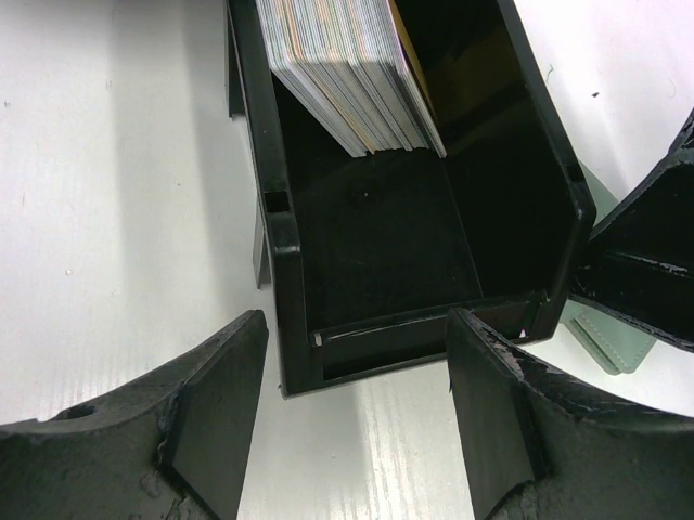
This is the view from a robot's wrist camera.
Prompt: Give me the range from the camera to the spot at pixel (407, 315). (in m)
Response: 0.171 m.

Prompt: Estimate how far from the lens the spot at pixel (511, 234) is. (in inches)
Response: 8.2 in.

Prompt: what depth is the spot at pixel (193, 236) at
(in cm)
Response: 21.1 cm.

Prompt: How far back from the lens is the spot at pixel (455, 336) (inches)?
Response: 5.2 in.

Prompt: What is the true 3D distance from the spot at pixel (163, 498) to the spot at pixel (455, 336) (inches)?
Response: 3.4 in.

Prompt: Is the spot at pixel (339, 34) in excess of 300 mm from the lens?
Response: No.

